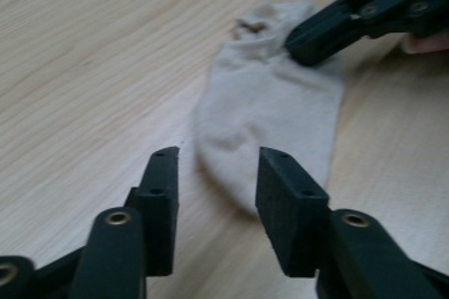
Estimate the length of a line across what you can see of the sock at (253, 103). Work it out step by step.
Real span ≈ 8.1 cm
Edge pixels: (202, 94), (337, 119)
Span in pixels = √((337 − 202)² + (119 − 94)²) = 137 px
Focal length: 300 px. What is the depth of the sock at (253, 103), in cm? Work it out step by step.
Depth = focal length × real span / span in pixels = 300 × 8.1 / 137 = 17.7 cm
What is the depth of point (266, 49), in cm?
19.9
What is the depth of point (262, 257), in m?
0.133
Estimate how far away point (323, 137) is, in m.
0.165
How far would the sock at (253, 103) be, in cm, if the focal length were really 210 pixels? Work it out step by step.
Depth = focal length × real span / span in pixels = 210 × 8.1 / 137 = 12.4 cm
